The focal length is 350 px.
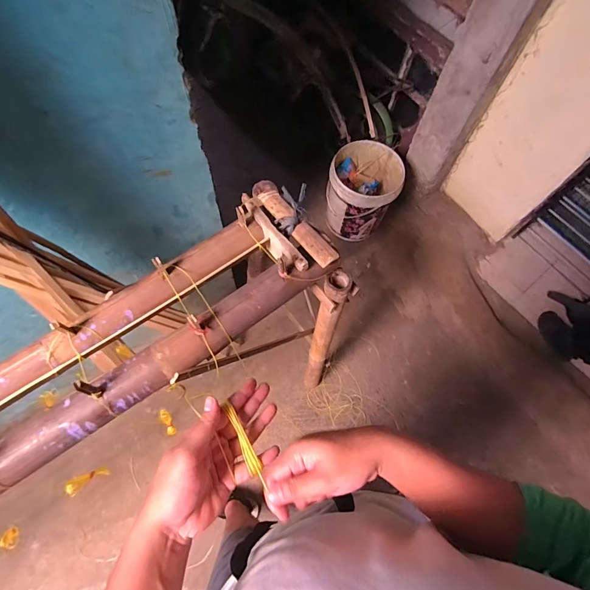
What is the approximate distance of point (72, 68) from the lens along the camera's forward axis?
1.736ft

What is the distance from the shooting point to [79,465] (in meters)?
1.367

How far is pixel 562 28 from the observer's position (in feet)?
3.446

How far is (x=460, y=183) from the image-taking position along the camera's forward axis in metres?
1.703

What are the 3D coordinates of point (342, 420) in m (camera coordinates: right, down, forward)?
(0.192, 0.511, 1.443)

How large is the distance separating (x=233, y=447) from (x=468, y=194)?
5.630 feet

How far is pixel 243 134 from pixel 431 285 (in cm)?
126.2

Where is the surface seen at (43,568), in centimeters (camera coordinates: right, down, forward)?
(-86.5, 94.1, 122.0)

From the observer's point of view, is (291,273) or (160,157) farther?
(160,157)

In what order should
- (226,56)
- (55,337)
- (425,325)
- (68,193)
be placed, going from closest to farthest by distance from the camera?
(55,337) → (68,193) → (425,325) → (226,56)

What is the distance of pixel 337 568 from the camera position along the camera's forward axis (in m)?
0.305

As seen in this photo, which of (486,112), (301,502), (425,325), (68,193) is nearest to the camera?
(301,502)

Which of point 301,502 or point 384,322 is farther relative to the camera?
point 384,322

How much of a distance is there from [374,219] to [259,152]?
2.512ft

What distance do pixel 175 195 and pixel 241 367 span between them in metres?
0.835

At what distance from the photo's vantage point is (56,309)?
772 mm

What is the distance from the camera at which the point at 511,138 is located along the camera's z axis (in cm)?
137.9

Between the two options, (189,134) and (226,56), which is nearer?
(189,134)

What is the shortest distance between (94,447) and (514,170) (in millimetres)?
2017

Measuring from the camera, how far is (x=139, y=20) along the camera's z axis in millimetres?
535

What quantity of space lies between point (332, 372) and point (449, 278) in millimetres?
719

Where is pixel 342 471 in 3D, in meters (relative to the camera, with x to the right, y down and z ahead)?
(0.048, 0.177, 0.356)

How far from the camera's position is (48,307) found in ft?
2.499
